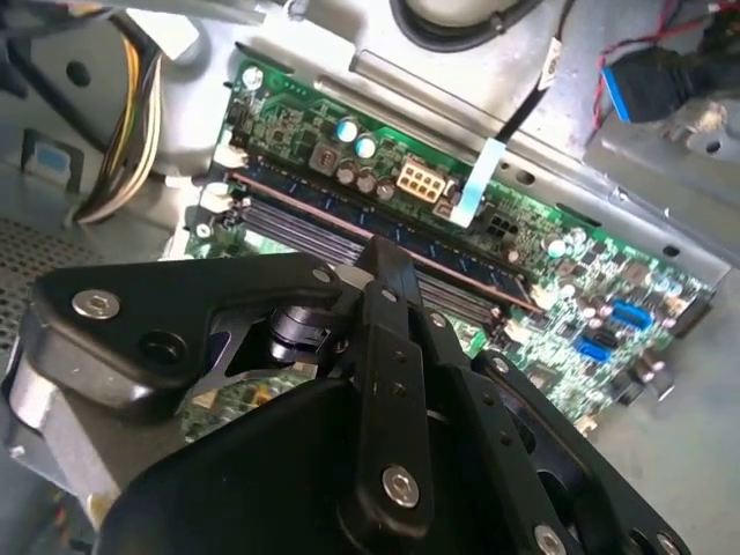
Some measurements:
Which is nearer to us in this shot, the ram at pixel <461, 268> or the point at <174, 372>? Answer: the point at <174, 372>
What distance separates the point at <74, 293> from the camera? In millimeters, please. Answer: around 69 mm
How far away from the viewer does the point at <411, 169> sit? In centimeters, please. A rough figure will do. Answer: around 19 cm
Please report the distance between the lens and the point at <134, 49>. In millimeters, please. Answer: around 179 mm
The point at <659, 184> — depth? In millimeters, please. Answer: around 151 mm
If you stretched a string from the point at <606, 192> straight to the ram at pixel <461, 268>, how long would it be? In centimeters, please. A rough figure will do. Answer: around 8 cm
